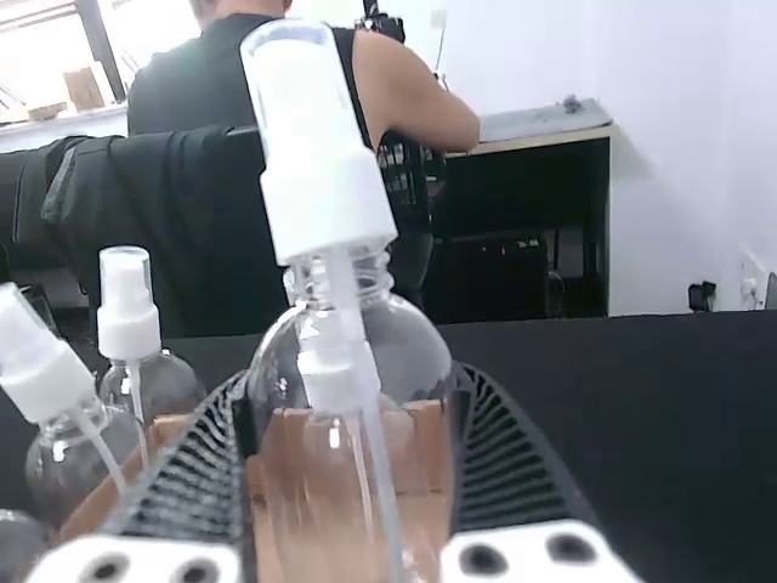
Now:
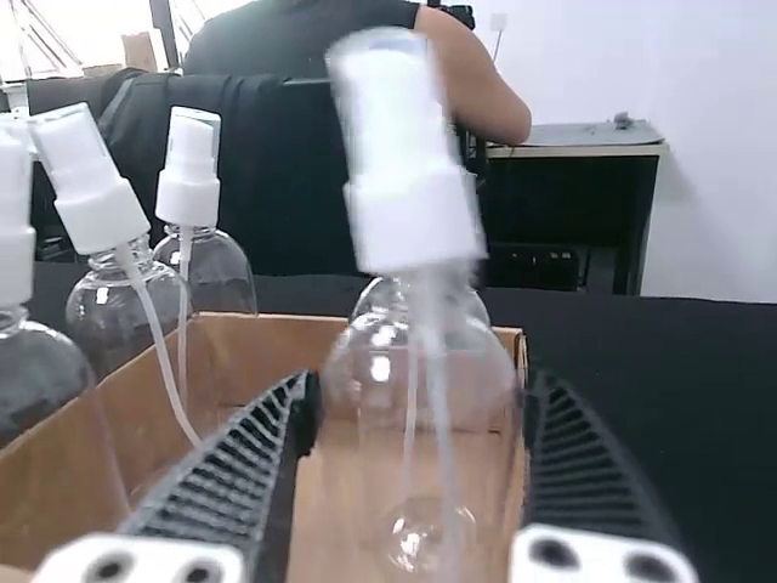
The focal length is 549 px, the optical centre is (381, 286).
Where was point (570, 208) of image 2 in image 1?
[530, 197]
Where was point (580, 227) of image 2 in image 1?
[543, 214]
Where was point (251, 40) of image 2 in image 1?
[191, 88]
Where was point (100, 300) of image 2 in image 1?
[57, 457]
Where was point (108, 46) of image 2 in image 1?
[51, 92]
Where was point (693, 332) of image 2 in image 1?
[635, 355]
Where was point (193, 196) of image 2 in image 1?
[134, 330]
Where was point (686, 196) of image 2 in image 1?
[640, 170]
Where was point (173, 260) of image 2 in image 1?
[123, 388]
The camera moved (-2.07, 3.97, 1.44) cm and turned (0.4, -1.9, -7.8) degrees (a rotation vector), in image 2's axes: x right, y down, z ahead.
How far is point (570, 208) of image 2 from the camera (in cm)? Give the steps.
In image 1: (530, 197)
Lens distortion: small
With the camera's turn undone = (530, 197) rotated by (-0.4, 1.9, 7.8) degrees = (560, 223)
Shift in y = 223 − 208 = 15 px
Pixels from centre = 223 − 286 = -63 px
Depth = (focal length × move down − pixels from centre × move ahead) / shift = (549 × 3.97 − (-63) × 1.44) / 15 = (2179.53 − (-90.72)) / 15 = 2270.25 / 15 = 151.3 cm
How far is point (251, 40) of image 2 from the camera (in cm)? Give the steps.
In image 1: (191, 88)
Lens distortion: small
With the camera's turn undone = (191, 88) rotated by (-0.4, 1.9, 7.8) degrees = (239, 72)
Shift in y = 72 − 40 = 32 px
Pixels from centre = 72 − 286 = -214 px
Depth = (focal length × move down − pixels from centre × move ahead) / shift = (549 × 3.97 − (-214) × 1.44) / 32 = (2179.53 − (-308.16)) / 32 = 2487.69 / 32 = 77.7 cm
